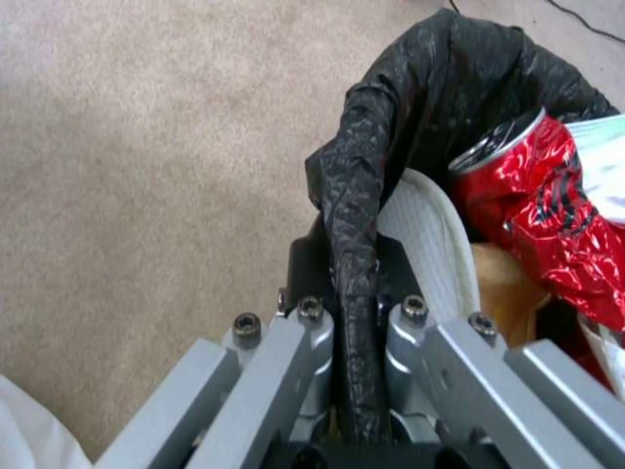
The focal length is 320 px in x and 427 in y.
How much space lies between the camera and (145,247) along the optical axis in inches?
19.51

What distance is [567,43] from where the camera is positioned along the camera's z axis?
42.84 inches

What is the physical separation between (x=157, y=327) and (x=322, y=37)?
2.133ft

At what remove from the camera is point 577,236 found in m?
0.131

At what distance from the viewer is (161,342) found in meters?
0.444

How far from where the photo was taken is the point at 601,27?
1200mm

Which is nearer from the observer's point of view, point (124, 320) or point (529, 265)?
point (529, 265)

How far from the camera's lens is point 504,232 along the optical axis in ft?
0.482

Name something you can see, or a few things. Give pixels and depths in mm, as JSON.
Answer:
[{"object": "crushed red can", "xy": [553, 221], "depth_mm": 135}]

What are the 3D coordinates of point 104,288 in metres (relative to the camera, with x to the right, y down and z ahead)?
(-0.302, 0.063, 0.459)

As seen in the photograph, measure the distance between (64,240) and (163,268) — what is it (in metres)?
0.149

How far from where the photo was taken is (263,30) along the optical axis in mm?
781

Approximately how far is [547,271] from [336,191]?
96 mm

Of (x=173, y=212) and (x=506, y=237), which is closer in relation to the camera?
(x=506, y=237)

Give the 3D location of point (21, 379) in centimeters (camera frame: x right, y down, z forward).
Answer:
(-36.5, 14.0, 39.5)

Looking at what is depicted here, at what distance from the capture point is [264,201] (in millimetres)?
574

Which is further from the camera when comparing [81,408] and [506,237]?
[81,408]

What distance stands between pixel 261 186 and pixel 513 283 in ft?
1.591
